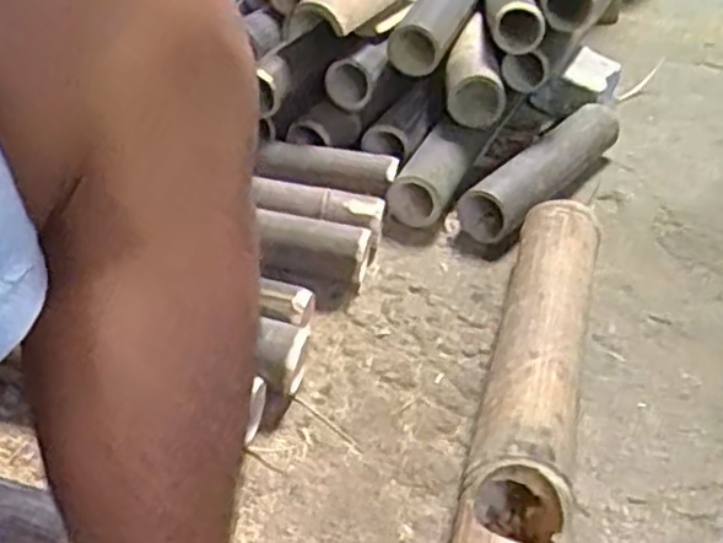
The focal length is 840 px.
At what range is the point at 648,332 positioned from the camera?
85.7cm

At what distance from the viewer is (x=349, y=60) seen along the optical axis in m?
0.98

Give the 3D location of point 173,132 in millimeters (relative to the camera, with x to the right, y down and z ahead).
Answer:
(-67, -50, 302)

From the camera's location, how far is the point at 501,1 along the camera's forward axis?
3.437ft

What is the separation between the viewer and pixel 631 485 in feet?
2.27

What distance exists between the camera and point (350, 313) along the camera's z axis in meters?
0.85

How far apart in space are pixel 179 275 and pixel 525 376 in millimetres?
394

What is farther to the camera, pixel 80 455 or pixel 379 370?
pixel 379 370

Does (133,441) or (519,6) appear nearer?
(133,441)

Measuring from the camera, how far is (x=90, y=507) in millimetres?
368

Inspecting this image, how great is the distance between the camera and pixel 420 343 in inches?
32.12

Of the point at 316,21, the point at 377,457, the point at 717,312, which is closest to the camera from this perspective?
the point at 377,457

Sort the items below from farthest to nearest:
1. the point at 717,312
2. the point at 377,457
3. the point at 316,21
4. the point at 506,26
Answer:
the point at 506,26 → the point at 316,21 → the point at 717,312 → the point at 377,457

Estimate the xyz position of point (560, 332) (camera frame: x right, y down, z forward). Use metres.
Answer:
(0.166, 0.051, 0.701)

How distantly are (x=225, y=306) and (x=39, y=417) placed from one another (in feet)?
0.30

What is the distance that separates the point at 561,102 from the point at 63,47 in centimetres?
99.9

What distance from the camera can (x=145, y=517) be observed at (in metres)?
0.37

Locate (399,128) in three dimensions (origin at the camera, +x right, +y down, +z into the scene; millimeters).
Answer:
(46, -171, 1009)

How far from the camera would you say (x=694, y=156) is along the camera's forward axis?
116.3cm

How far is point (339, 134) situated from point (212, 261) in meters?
0.69

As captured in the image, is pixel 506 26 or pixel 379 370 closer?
pixel 379 370

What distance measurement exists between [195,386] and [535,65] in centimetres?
78.2

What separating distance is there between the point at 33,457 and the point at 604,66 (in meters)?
0.97
